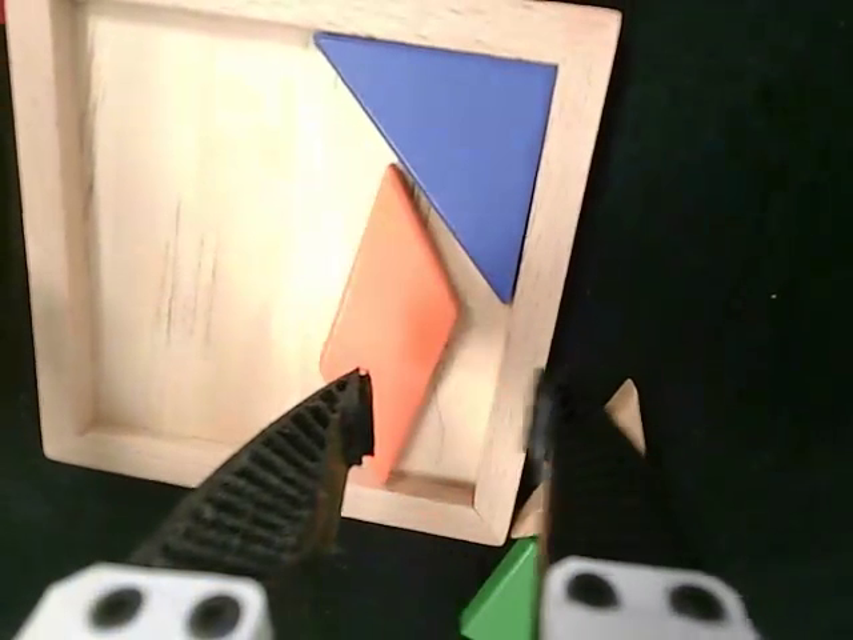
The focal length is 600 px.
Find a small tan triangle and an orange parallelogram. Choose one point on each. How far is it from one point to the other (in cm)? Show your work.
Small tan triangle: pixel (624, 408), depth ≈ 15.3 cm
Orange parallelogram: pixel (395, 320), depth ≈ 15.1 cm
Gap in the image plane ≈ 6.2 cm
Depth gap = 15.3 - 15.1 = 0.2 cm
Distance = √(gap in the image plane² + depth gap²) = √(6.2² + 0.2²) = 6.2 cm
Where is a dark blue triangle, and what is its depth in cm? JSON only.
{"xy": [460, 120], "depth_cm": 13.5}
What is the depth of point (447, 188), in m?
0.14
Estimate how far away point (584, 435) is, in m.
0.11
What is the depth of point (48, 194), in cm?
15.1
